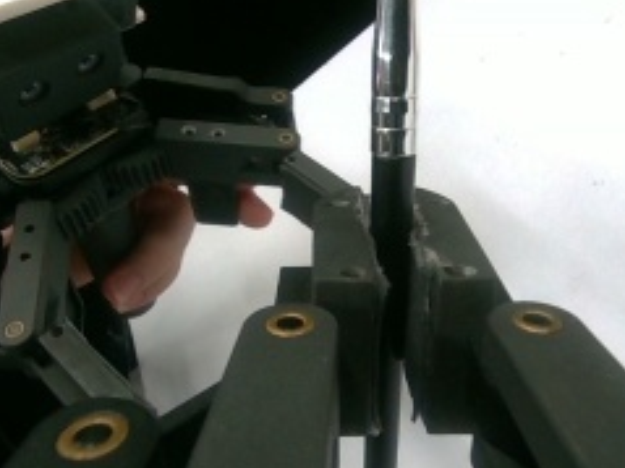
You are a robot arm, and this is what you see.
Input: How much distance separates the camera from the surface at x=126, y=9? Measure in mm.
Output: 181 millimeters, roughly.
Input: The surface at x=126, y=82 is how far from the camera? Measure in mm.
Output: Looks like 205 millimeters.
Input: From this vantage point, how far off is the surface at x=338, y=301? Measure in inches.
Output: Approximately 3.2 inches.
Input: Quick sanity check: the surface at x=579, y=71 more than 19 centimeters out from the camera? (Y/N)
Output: Y
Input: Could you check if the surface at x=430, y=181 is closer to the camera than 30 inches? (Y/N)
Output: Y
